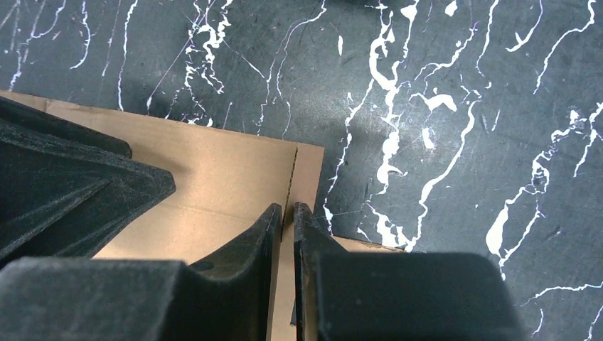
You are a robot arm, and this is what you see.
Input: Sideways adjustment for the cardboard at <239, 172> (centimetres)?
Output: 2.7 to the left
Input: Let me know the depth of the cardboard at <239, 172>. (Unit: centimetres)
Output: 17.7
